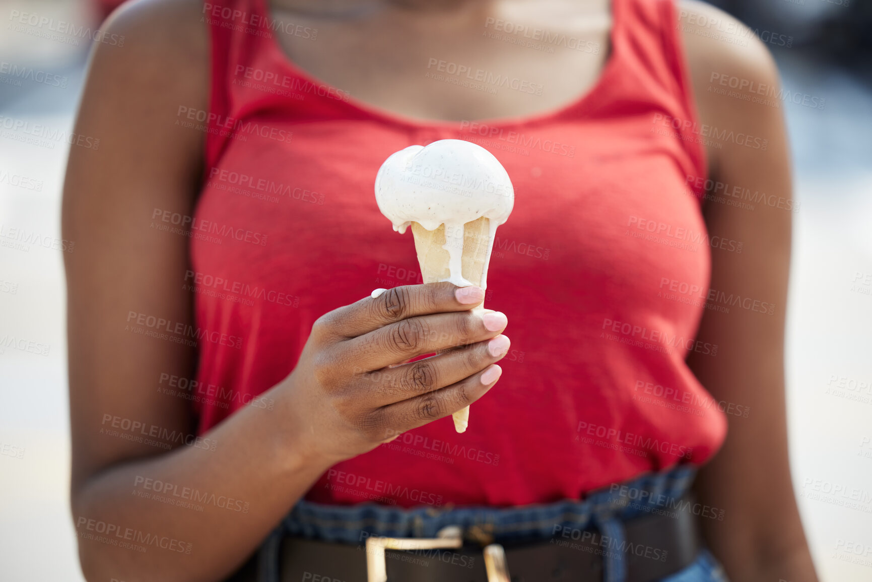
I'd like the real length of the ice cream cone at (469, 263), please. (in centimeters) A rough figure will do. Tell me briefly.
Maybe 11 cm.
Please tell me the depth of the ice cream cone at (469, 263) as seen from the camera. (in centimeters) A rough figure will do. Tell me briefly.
I'd say 65 cm.
